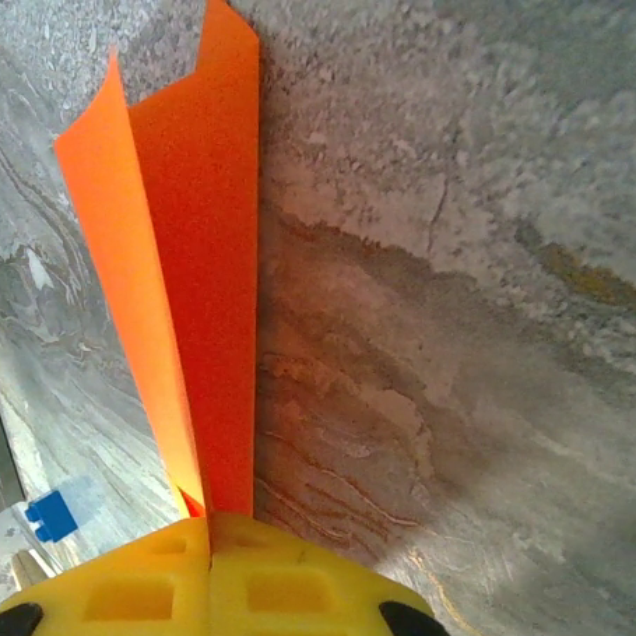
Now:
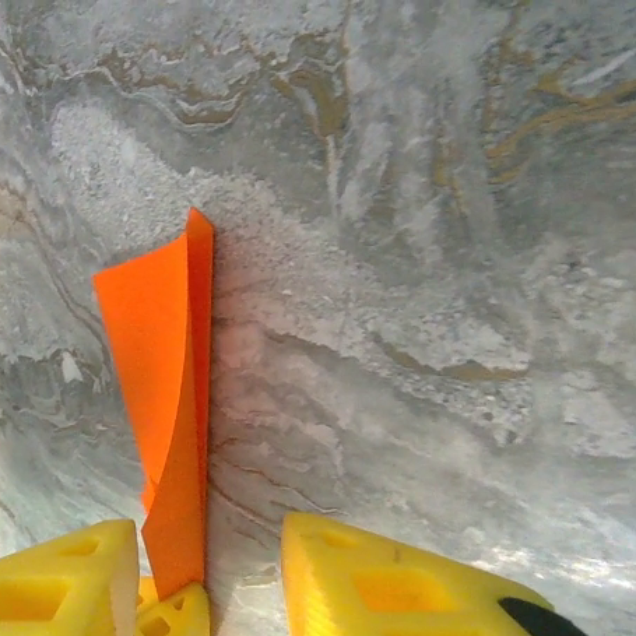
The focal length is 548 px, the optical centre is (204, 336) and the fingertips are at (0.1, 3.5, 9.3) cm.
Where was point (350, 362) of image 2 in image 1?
[454, 285]
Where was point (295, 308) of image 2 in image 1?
[336, 171]
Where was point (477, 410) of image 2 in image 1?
out of view
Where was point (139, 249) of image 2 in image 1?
[74, 85]
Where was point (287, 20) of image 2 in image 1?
out of view
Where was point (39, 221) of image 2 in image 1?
out of view
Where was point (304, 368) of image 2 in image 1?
[355, 289]
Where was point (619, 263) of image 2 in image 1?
out of view
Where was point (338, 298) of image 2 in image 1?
[433, 144]
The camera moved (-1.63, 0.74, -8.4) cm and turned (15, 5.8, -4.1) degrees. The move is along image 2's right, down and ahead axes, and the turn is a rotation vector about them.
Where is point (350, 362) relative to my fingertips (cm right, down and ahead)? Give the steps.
Same point in image 1: (454, 285)
Lens distortion: small
With the camera's turn undone = (454, 285) rotated by (-15, -5.8, 4.1) degrees = (390, 444)
Parallax in y = 444 - 362 = 82 px
Pixels from centre = 444 - 336 = 108 px
Depth = (focal length * move down - pixels from centre * move ahead) / parallax = (548 * 0.74 - 108 * (-8.4)) / 82 = (405.52 - (-907.2)) / 82 = 1312.72 / 82 = 16.0 cm
Right of the camera = (x - centre x) * depth / focal length = (350 - 204) * 16.0 / 548 = 4.3 cm
Down from the camera = (y - centre y) * depth / focal length = (362 - 336) * 16.0 / 548 = 0.8 cm
From the fingertips = (right, down, depth) - fingertips = (4.3, 0.8, 16.0) - (0.1, 3.5, 9.3) = (4.2, -2.7, 6.7) cm
Would closing now pinch that exact spot? no
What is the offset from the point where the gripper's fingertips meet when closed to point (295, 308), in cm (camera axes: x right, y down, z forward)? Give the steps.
Same point in image 1: (336, 171)
Lens distortion: small
With the camera's turn undone = (336, 171) rotated by (-15, -5.8, 4.1) degrees = (280, 328)
Parallax in y = 328 - 308 = 20 px
Pixels from centre = 328 - 336 = -8 px
Depth = (focal length * move down - pixels from centre * move ahead) / parallax = (548 * 0.74 - (-8) * (-8.4)) / 20 = (405.52 - 67.2) / 20 = 338.32 / 20 = 16.9 cm
Right of the camera = (x - centre x) * depth / focal length = (295 - 204) * 16.9 / 548 = 2.8 cm
Down from the camera = (y - centre y) * depth / focal length = (308 - 336) * 16.9 / 548 = -0.9 cm
From the fingertips = (right, down, depth) - fingertips = (2.8, -0.9, 16.9) - (0.1, 3.5, 9.3) = (2.7, -4.4, 7.6) cm
Would closing now pinch that exact spot? no
